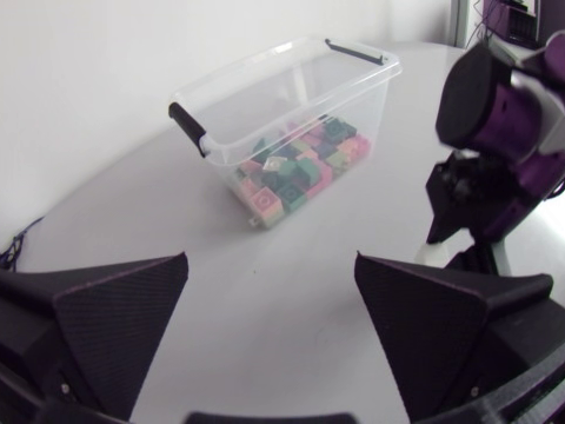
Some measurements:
depth margin the spot at (x=45, y=150) over the spot at (x=294, y=408): 18.7 centimeters.
the spot at (x=165, y=319) depth value: 9.0 centimeters.
closer one (the spot at (x=163, y=186), the spot at (x=384, y=20)): The spot at (x=163, y=186).
the spot at (x=294, y=408) → the spot at (x=165, y=319) length: 23.8 centimeters.
distant one of the spot at (x=290, y=315), the spot at (x=331, y=45): The spot at (x=331, y=45).
